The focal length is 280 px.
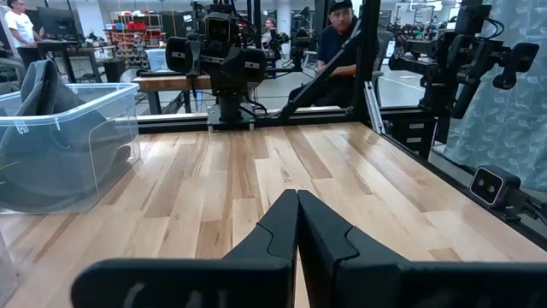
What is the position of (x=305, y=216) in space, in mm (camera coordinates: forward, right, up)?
(86, 9, -19)

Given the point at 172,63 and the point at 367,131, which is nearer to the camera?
the point at 172,63

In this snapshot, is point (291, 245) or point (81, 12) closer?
point (291, 245)

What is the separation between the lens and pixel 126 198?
0.44m

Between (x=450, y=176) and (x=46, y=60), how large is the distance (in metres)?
0.68

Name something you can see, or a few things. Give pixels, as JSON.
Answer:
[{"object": "person", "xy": [340, 40]}]

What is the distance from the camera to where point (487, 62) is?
63.6cm

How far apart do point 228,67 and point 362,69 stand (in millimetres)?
387

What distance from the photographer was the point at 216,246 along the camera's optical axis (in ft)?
1.11

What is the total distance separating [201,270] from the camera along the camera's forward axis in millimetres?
34

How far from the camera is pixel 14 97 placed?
0.45 meters

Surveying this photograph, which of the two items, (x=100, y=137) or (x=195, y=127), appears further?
(x=195, y=127)

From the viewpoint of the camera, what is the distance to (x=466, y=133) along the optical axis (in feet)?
7.80

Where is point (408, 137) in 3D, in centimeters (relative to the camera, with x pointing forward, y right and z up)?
(82.8, 39.9, 5.8)

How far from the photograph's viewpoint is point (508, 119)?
2.27 meters

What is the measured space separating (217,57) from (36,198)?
37.4 centimetres

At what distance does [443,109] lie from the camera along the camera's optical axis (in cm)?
80.5

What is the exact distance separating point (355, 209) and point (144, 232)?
292mm
